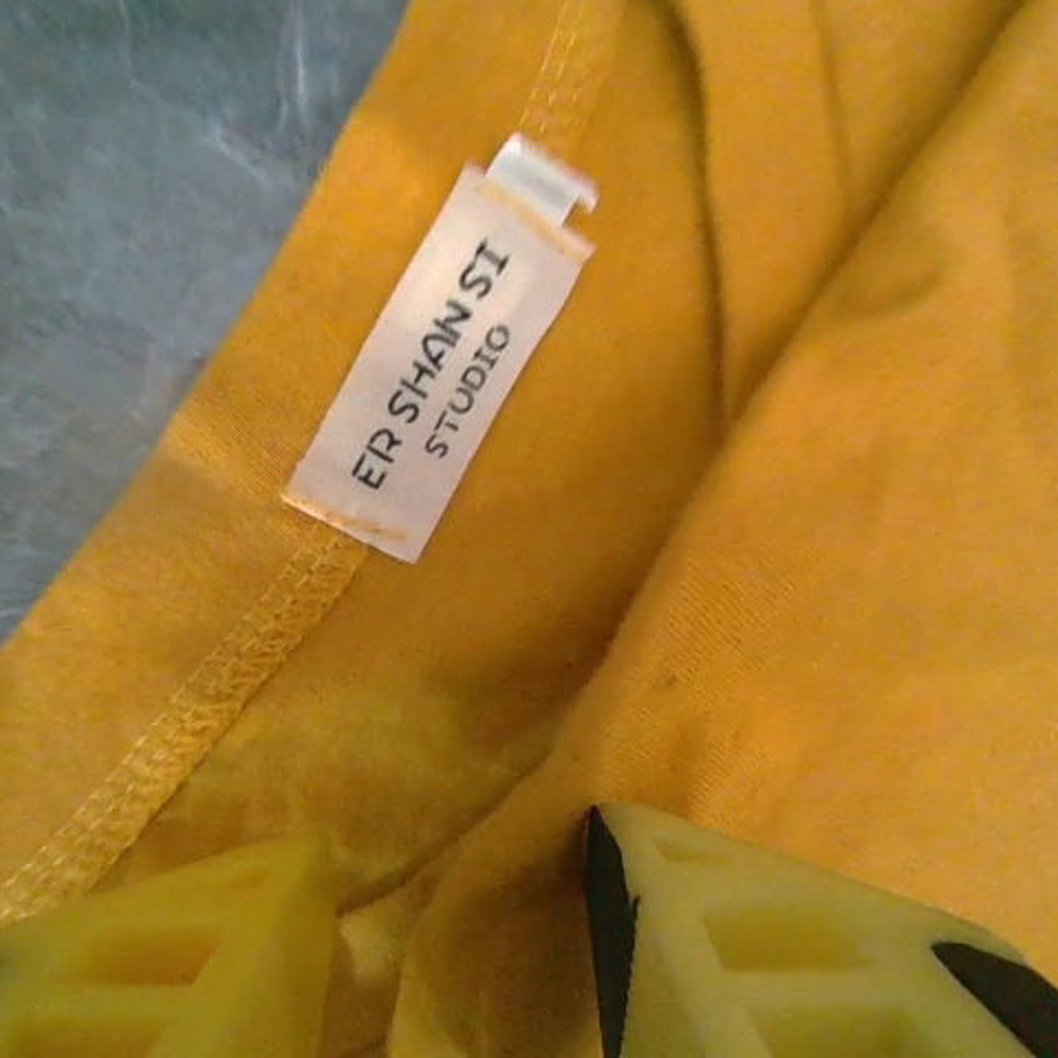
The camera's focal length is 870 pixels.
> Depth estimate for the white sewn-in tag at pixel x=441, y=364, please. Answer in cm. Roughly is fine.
Approximately 10 centimeters.
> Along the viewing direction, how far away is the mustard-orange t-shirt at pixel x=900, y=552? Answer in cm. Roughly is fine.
10 centimeters.
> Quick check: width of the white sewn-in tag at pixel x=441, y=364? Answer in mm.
That'd be about 17 millimeters.
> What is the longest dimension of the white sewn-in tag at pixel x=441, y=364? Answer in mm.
Best guess, 47 millimeters.
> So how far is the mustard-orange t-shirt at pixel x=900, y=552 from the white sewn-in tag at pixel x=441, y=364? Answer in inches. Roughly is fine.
It comes to 2 inches.
